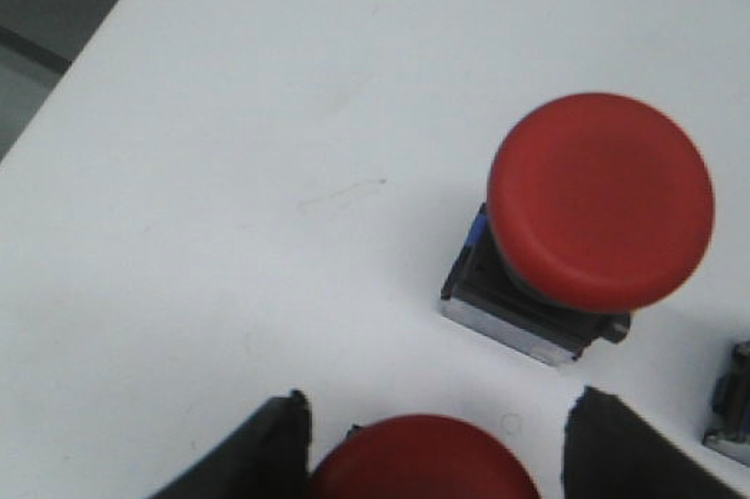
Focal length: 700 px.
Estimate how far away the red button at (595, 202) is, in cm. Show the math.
True size ~ 3.8 cm
Endpoints: (488, 202), (712, 202)
Size in pixels = 712 - 488 = 224 px
Distance from the camera = focal length * true size / size in pixels = 700 * 3.8 / 224 = 11.9 cm
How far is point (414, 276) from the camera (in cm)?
18.9
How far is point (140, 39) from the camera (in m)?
0.199
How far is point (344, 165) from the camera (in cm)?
19.4
